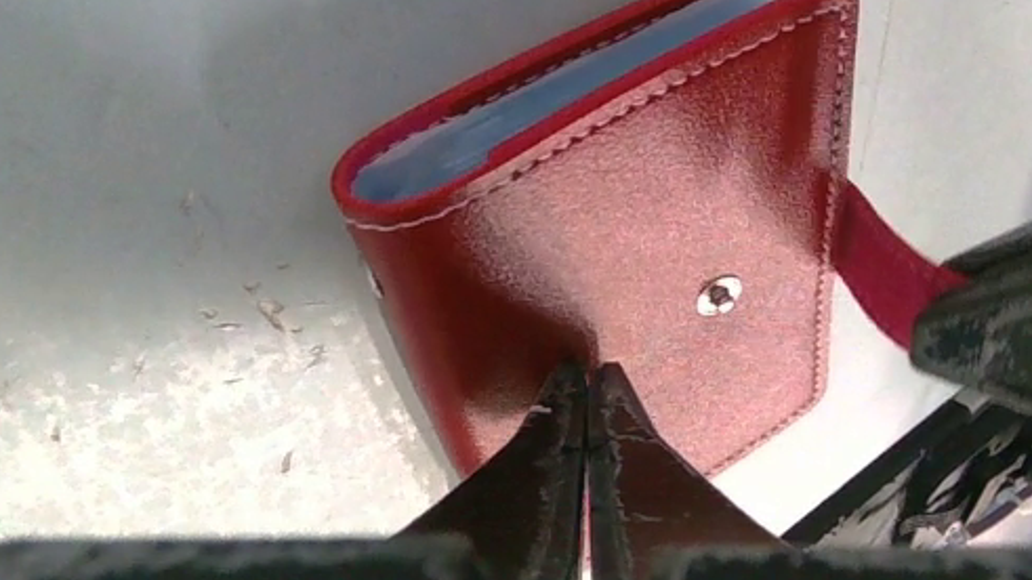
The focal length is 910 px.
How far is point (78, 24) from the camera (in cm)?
8.7
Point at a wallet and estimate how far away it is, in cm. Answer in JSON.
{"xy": [606, 213], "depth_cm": 12.6}
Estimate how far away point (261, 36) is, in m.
0.100
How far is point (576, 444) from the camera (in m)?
0.106
